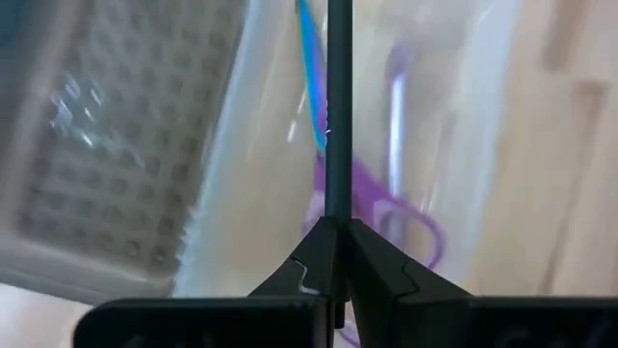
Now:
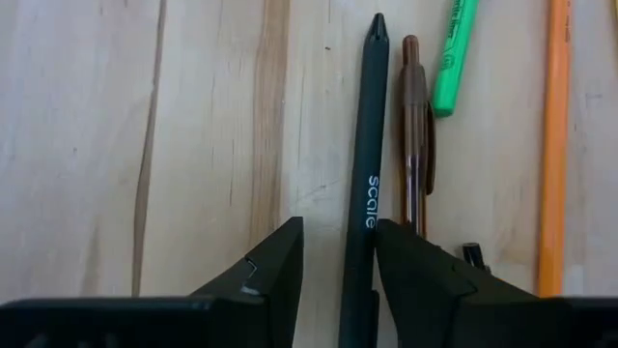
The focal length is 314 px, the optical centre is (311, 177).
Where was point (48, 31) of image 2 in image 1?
[535, 181]
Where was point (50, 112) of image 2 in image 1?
[528, 225]
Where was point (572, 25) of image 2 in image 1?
out of view
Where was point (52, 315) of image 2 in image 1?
on the gripper
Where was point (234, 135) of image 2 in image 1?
out of view
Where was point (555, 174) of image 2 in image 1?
out of view
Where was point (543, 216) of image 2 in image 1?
out of view
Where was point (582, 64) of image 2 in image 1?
out of view
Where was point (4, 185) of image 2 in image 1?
[501, 257]
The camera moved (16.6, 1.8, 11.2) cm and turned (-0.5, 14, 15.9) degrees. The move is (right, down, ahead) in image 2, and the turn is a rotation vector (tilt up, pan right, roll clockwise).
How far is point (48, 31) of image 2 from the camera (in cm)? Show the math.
Match in image 1: (535, 181)
Lens distortion: small
Corrected for the turn = (535, 181) rotated by (0.5, -14, -15.9) degrees = (429, 134)
Shift in x = 429 - 48 = 381 px
Pixels from centre = 429 - 311 = 118 px
Depth = (focal length * move right - pixels from centre * move ahead) / shift = (314 * 16.6 - 118 * 11.2) / 381 = (5212.4 - 1321.6) / 381 = 3890.8 / 381 = 10.2 cm
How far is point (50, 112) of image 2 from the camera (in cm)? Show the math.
Match in image 1: (528, 225)
Lens distortion: small
Corrected for the turn = (528, 225) rotated by (0.5, -14, -15.9) degrees = (434, 173)
Shift in x = 434 - 50 = 384 px
Pixels from centre = 434 - 311 = 123 px
Depth = (focal length * move right - pixels from centre * move ahead) / shift = (314 * 16.6 - 123 * 11.2) / 384 = (5212.4 - 1377.6) / 384 = 3834.8 / 384 = 10.0 cm
